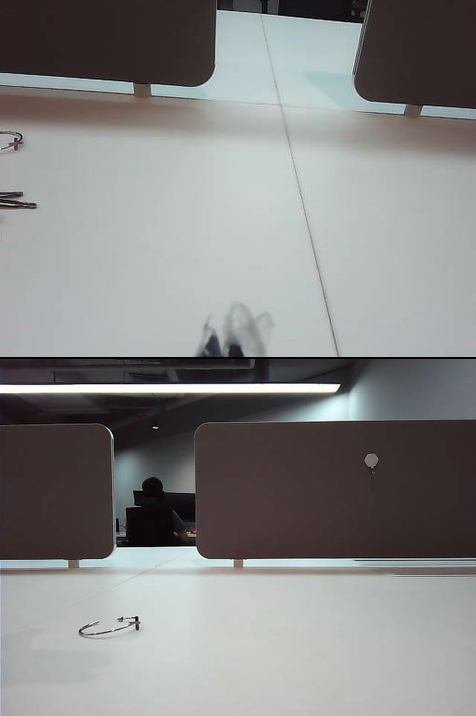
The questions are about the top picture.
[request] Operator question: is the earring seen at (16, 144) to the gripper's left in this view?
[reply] yes
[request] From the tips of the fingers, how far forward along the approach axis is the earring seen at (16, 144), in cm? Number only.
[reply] 35.2
